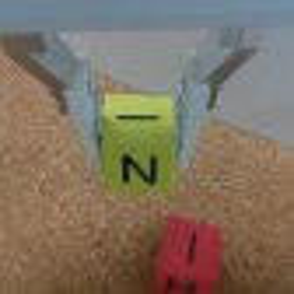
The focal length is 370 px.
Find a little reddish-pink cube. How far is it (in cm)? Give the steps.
Location: (190, 260)
Edges: (163, 253), (218, 267)
Apparent size = √((218 - 163)² + (267 - 253)²) = 57 px
True size ≈ 3.1 cm
Distance = focal length · true size / apparent size = 370 · 3.1 / 57 = 20.1 cm
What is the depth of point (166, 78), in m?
0.36
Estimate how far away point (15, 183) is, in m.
0.26
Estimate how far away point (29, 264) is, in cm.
22.7
